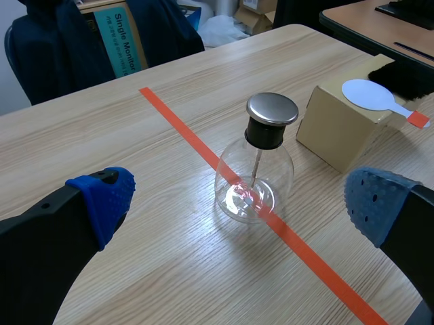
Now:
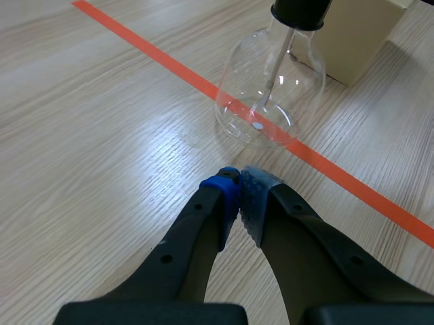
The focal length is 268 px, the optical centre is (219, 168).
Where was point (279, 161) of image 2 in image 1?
[257, 233]
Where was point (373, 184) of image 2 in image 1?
[335, 266]
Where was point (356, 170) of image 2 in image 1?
[323, 250]
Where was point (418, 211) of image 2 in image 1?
[371, 298]
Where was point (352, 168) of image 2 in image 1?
[320, 249]
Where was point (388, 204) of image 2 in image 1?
[343, 286]
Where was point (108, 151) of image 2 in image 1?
[135, 207]
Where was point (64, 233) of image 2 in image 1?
[93, 261]
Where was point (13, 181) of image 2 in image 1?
hidden
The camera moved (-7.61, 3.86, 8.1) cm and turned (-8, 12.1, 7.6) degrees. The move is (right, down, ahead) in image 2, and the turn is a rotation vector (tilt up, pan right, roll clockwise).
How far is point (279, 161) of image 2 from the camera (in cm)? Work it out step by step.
Match in image 1: (257, 233)
Lens distortion: small
Without the rotation = (257, 233) rotated by (8, -12.1, -7.6) degrees = (206, 192)
Shift in x = 206 - 279 = -73 px
Pixels from centre = 206 - 219 = -13 px
Depth = (focal length × move right - pixels from centre × move ahead) / shift = (268 × (-7.61) - (-13) × 8.1) / (-73) = (-2039.48 - (-105.3)) / (-73) = -1934.18 / (-73) = 26.5 cm
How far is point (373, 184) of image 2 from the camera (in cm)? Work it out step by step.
Match in image 1: (335, 266)
Lens distortion: small
Without the rotation = (335, 266) rotated by (8, -12.1, -7.6) degrees = (278, 210)
Shift in x = 278 - 373 = -95 px
Pixels from centre = 278 - 219 = 59 px
Depth = (focal length × move right - pixels from centre × move ahead) / shift = (268 × (-7.61) - 59 × 8.1) / (-95) = (-2039.48 - 477.9) / (-95) = -2517.38 / (-95) = 26.5 cm
